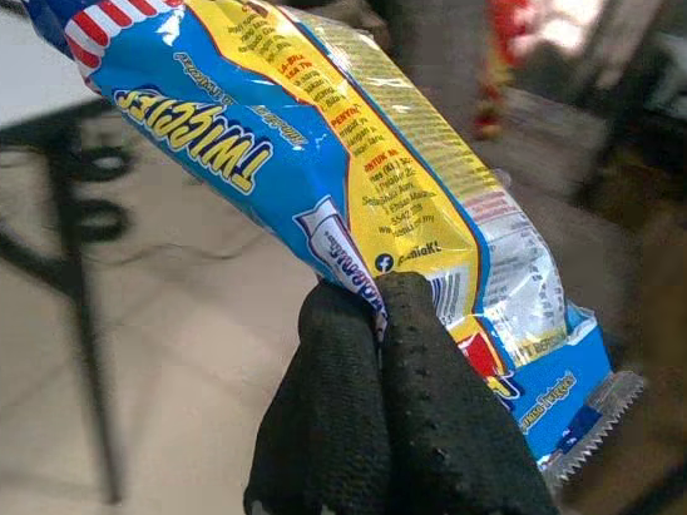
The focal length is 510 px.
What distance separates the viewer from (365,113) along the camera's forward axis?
12.3cm

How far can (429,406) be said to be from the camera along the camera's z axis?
2.44 inches

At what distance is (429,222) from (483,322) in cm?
2.8

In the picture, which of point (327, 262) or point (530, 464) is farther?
point (327, 262)

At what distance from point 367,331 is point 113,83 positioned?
0.234 ft

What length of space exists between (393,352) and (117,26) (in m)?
0.083

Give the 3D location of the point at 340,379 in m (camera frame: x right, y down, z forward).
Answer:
(0.000, 0.015, 0.064)

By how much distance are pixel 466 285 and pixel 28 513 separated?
2.999 ft

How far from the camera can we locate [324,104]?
11.5 cm

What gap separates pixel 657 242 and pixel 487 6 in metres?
0.542

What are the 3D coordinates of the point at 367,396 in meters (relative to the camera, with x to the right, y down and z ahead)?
(0.003, 0.017, 0.063)

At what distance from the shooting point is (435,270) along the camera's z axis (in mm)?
115

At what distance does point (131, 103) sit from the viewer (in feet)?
0.326

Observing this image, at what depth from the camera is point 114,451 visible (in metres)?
0.729

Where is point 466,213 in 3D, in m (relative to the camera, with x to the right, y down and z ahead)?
(0.030, -0.011, 0.125)

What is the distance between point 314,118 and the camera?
0.109 m

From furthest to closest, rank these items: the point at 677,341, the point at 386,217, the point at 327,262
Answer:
the point at 677,341, the point at 386,217, the point at 327,262

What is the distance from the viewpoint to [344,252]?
0.291 feet

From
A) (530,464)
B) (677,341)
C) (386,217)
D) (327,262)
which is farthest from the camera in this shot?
(677,341)

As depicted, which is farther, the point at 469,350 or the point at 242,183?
the point at 469,350

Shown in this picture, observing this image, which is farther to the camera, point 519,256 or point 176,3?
point 519,256

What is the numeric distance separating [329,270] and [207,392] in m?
0.952

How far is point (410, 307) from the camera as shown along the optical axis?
0.083 m
